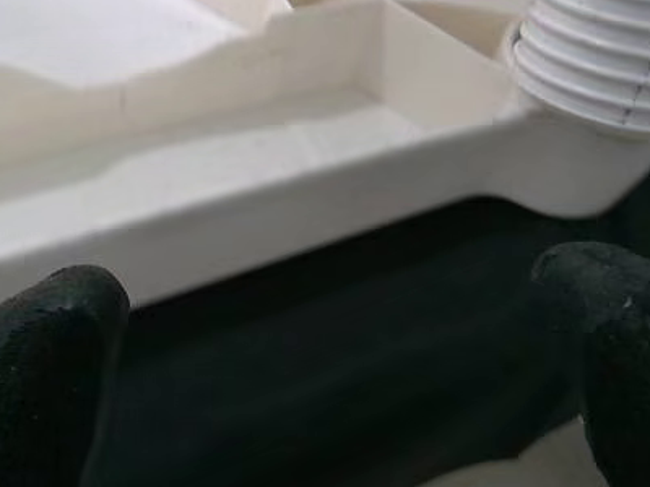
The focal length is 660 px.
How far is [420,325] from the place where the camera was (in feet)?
0.695

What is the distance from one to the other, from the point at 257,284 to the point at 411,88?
0.307ft

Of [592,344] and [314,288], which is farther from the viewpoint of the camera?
[314,288]

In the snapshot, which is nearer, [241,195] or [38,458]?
[38,458]

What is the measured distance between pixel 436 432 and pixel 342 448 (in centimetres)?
3.3

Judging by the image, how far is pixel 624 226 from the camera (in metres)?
0.248

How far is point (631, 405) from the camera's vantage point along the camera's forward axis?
7.7 centimetres

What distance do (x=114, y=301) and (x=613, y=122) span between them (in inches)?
6.01

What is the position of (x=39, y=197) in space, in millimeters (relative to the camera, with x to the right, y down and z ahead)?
(-84, -14, 189)

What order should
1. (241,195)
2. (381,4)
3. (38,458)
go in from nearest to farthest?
(38,458)
(241,195)
(381,4)

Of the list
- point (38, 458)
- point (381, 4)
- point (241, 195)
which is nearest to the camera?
point (38, 458)

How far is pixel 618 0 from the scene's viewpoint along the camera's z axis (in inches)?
6.95

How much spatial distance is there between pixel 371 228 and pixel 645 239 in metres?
0.106

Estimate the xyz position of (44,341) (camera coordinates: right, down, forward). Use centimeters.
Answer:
(-3.2, 1.1, 7.4)

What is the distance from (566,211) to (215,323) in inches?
5.15

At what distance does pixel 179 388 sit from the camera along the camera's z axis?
184 mm

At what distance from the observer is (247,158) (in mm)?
216

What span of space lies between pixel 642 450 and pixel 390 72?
18.8cm

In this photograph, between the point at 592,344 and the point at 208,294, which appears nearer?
the point at 592,344

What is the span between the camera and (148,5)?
264 millimetres

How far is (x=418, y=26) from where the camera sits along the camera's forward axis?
233mm

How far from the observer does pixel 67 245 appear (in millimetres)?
149

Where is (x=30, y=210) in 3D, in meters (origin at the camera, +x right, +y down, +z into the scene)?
(-0.085, -0.010, 0.186)
